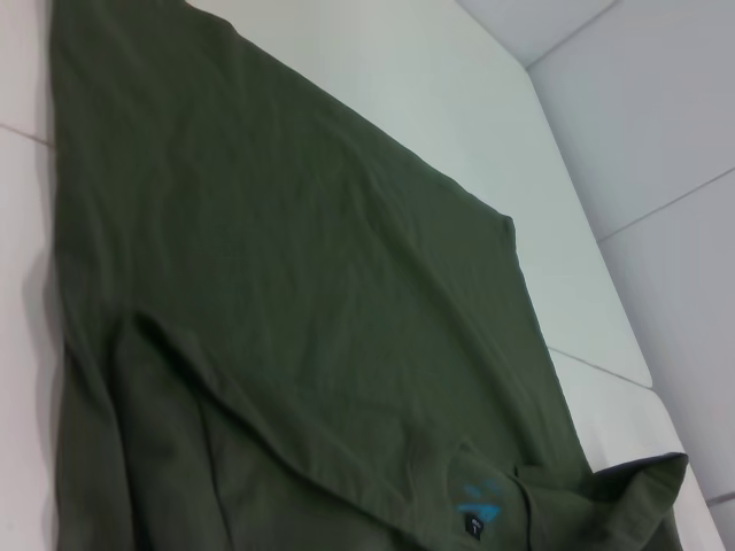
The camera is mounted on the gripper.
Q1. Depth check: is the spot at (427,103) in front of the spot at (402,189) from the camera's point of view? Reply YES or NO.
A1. NO

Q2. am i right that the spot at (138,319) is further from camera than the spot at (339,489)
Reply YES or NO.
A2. NO

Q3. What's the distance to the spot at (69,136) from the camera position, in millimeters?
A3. 350

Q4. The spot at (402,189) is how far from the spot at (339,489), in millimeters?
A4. 287

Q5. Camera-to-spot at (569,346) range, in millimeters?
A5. 738

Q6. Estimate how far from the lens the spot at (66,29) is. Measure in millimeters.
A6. 384

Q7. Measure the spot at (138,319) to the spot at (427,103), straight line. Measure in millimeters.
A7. 509

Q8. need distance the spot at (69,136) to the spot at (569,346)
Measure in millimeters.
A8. 550

